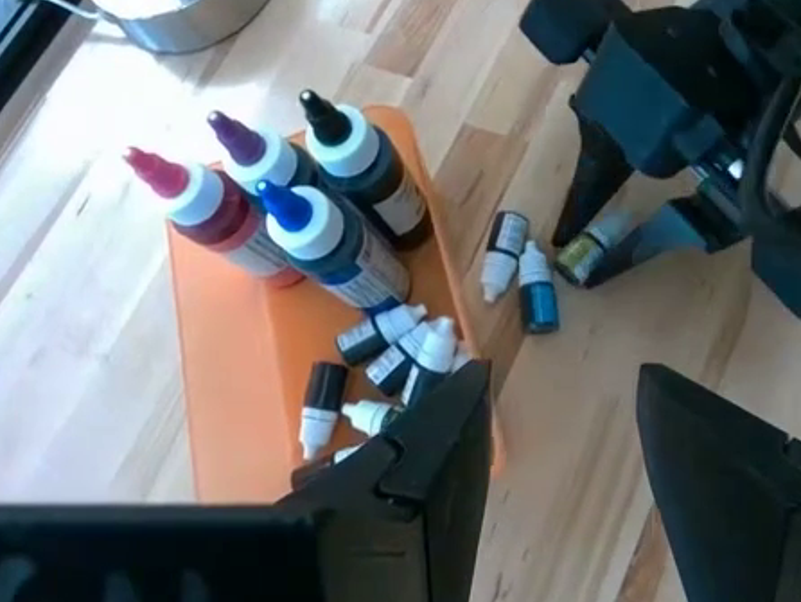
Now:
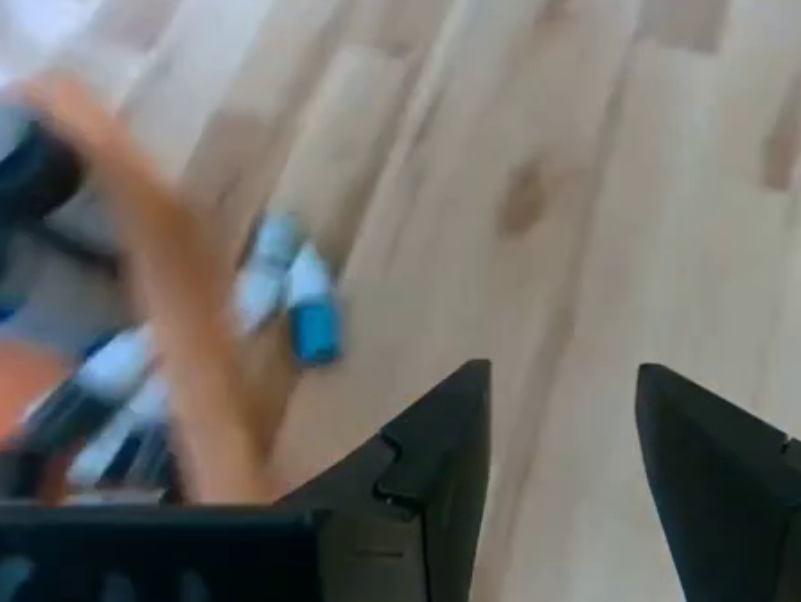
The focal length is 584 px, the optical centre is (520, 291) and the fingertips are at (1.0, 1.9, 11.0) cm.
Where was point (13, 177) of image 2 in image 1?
[365, 179]
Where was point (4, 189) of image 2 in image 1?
[359, 188]
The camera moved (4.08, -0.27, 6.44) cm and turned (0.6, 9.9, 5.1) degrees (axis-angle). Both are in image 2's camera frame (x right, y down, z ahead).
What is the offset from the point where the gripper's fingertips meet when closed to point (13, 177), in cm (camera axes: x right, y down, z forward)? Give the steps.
In image 1: (365, 179)
Lens distortion: small
Corrected for the turn = (365, 179) rotated by (-0.6, -9.9, -5.1) degrees = (241, 198)
Shift in x = 241 - 13 = 228 px
Pixels from centre = 241 - 520 = -279 px
Depth = (focal length * move right - pixels from centre * move ahead) / shift = (584 * 4.08 - (-279) * 6.44) / 228 = (2382.72 - (-1796.76)) / 228 = 4179.48 / 228 = 18.3 cm
Right of the camera ≈ -16.1 cm
Down from the camera ≈ -3.6 cm
Offset = (right, down, depth) - fingertips = (-16.1, -3.6, 18.3) - (1.0, 1.9, 11.0) = (-17.1, -5.5, 7.3) cm
Between the fingers? no
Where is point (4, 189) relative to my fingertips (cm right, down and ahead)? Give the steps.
In image 1: (359, 188)
Lens distortion: small
Corrected for the turn = (359, 188) rotated by (-0.6, -9.9, -5.1) degrees = (235, 208)
Shift in x = 235 - 4 = 231 px
Pixels from centre = 235 - 520 = -285 px
Depth = (focal length * move right - pixels from centre * move ahead) / shift = (584 * 4.08 - (-285) * 6.44) / 231 = (2382.72 - (-1835.4)) / 231 = 4218.12 / 231 = 18.3 cm
Right of the camera ≈ -16.4 cm
Down from the camera ≈ -3.2 cm
Offset = (right, down, depth) - fingertips = (-16.4, -3.2, 18.3) - (1.0, 1.9, 11.0) = (-17.4, -5.1, 7.3) cm
Between the fingers? no
